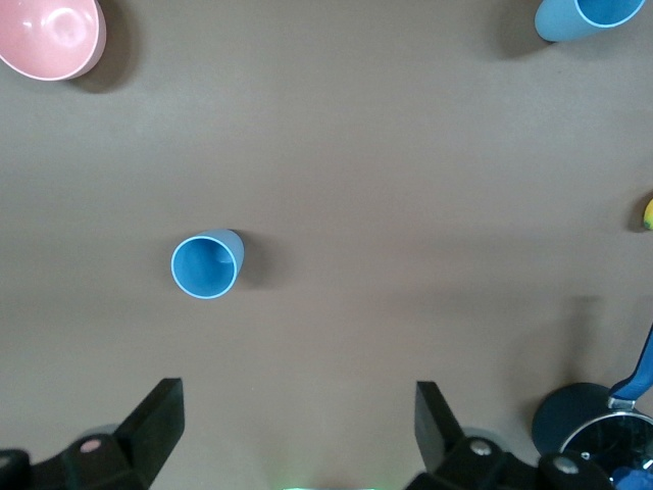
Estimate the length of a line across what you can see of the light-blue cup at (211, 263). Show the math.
Physical size ~ 8.2 cm
Endpoints: (171, 263), (241, 263)
Size in the image = 241 - 171 = 70 px
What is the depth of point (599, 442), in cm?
56.7
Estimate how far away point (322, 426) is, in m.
0.650
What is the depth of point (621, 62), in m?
0.520
